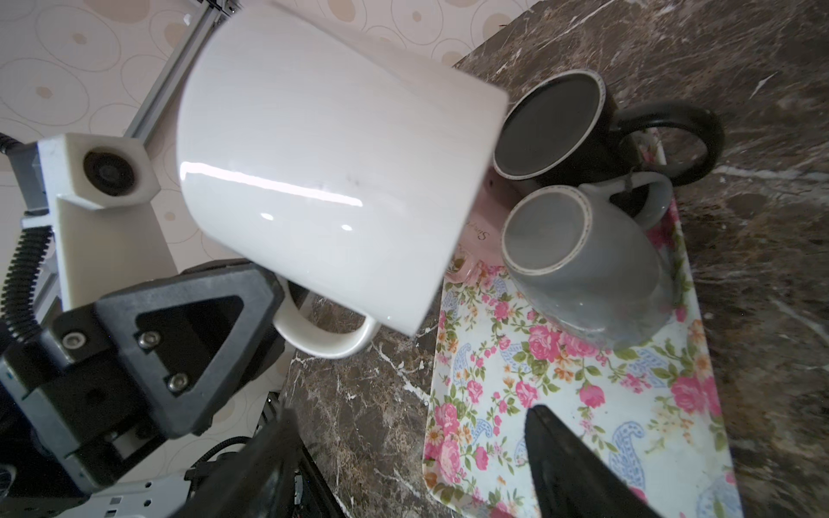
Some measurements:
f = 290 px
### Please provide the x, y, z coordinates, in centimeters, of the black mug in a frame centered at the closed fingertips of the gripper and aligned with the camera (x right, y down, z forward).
[9.5, -11.6, 8.5]

